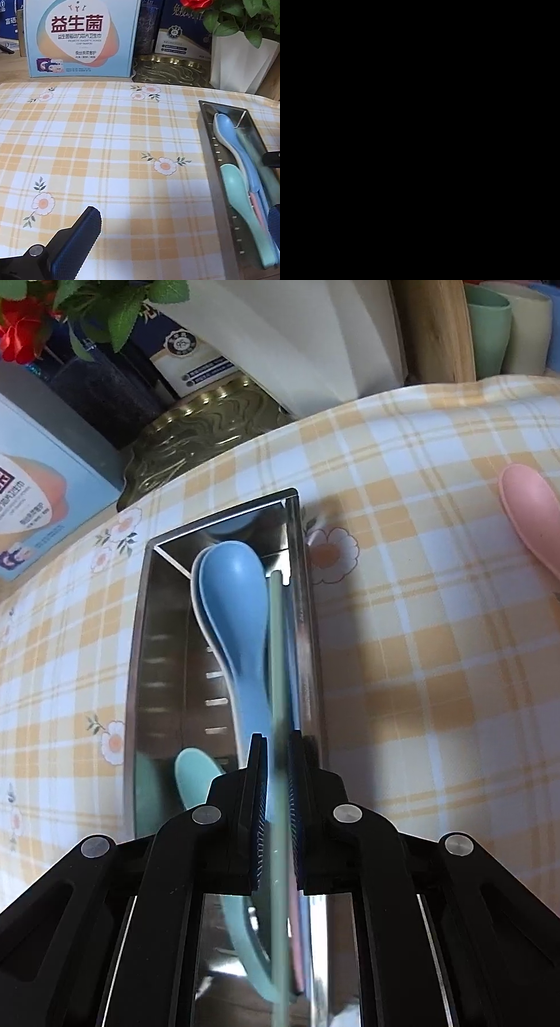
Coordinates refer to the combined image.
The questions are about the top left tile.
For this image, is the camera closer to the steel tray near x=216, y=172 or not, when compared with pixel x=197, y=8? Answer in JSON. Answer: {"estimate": true}
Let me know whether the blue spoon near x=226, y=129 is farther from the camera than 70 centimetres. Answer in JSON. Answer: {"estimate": false}
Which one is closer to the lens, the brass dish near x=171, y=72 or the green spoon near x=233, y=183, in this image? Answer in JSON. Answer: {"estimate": "green spoon"}
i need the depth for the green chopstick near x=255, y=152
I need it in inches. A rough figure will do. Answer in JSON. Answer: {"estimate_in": 11}
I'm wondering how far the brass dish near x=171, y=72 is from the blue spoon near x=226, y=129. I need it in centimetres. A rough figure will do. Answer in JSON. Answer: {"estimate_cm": 28}
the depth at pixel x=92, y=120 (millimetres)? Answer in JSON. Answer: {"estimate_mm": 333}
